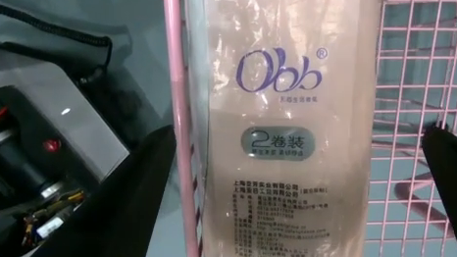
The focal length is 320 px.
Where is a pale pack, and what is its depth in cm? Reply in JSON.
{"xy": [284, 118], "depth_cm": 12.2}
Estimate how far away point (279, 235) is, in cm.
13.4
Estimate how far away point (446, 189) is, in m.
0.111
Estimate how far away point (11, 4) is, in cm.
75.5
